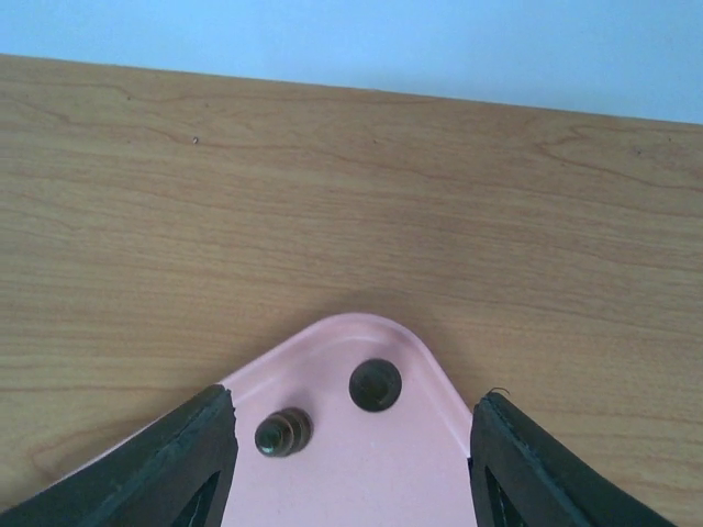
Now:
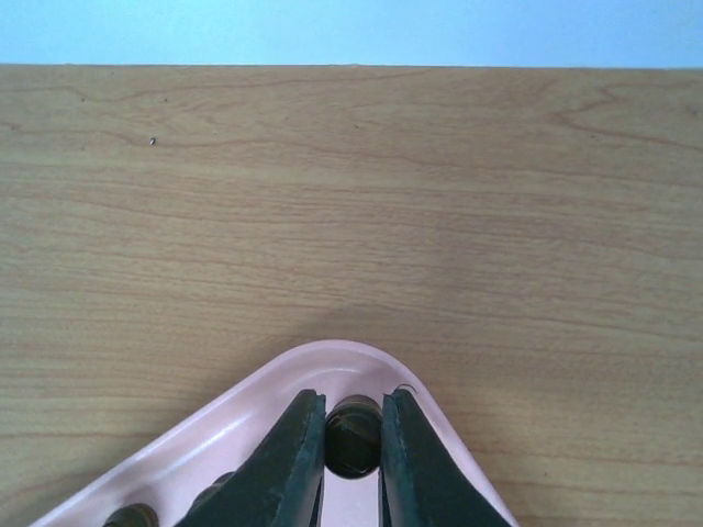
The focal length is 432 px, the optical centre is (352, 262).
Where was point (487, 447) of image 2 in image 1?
[474, 401]
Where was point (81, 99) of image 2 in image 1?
[127, 97]
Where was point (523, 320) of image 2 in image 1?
[505, 304]
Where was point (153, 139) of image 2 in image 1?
[196, 139]
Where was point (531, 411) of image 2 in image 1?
[508, 374]
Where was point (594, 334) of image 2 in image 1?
[558, 317]
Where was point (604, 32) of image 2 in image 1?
[575, 84]
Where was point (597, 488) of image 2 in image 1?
[555, 432]
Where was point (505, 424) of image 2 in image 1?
[489, 384]
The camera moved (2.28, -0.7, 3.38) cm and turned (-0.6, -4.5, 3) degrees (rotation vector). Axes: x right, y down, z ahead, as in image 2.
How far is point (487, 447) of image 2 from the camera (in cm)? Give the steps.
Match in image 1: (474, 401)
Lens distortion: small
With the camera's turn undone = (474, 401) rotated by (0.6, 4.5, -3) degrees = (518, 392)
Shift in y = 392 - 447 = -55 px
Pixels from centre = 392 - 262 = 130 px
Depth = (focal length * move down - pixels from centre * move ahead) / shift = (432 * (-0.7) - 130 * 3.38) / (-55) = (-302.4 - 439.4) / (-55) = -741.8 / (-55) = 13.5 cm
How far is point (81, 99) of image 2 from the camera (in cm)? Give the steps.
Match in image 1: (127, 97)
Lens distortion: small
With the camera's turn undone = (127, 97) rotated by (0.6, 4.5, -3) degrees = (160, 109)
Shift in x = 160 - 81 = 79 px
Pixels from centre = 160 - 352 = -192 px
Depth = (focal length * move right - pixels from centre * move ahead) / shift = (432 * 2.28 - (-192) * 3.38) / 79 = (984.96 - (-648.96)) / 79 = 1633.92 / 79 = 20.7 cm
